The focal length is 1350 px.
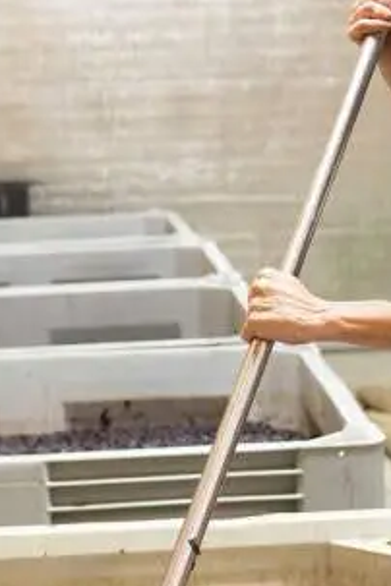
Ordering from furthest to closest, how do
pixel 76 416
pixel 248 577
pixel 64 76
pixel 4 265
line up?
pixel 64 76 → pixel 4 265 → pixel 76 416 → pixel 248 577

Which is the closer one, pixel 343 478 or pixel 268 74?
pixel 343 478

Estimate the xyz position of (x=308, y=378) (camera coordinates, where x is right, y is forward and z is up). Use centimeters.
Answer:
(22, 259, -16)

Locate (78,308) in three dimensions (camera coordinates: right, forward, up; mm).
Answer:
(-276, 3184, -37)

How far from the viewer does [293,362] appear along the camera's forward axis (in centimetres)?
270

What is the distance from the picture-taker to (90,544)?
1.68 m

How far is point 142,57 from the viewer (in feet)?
16.8

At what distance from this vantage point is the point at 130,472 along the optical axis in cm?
199

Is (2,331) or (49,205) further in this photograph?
(49,205)

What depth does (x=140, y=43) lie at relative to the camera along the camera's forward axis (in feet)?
16.8

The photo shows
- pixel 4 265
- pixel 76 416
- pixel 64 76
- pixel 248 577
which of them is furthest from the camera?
pixel 64 76

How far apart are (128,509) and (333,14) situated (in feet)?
11.4

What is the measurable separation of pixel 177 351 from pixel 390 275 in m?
2.73

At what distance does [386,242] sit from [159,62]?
1.12 metres

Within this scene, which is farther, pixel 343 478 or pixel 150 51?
pixel 150 51

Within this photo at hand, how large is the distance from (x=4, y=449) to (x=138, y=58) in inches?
107

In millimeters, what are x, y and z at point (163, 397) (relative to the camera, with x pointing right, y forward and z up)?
(-65, 2758, -214)

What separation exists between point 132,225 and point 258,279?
9.63 feet

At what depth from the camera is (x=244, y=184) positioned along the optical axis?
521cm

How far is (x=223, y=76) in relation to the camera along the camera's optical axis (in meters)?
5.16

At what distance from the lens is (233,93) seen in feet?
17.0

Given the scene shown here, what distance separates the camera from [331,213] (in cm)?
530

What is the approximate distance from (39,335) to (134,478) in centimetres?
126
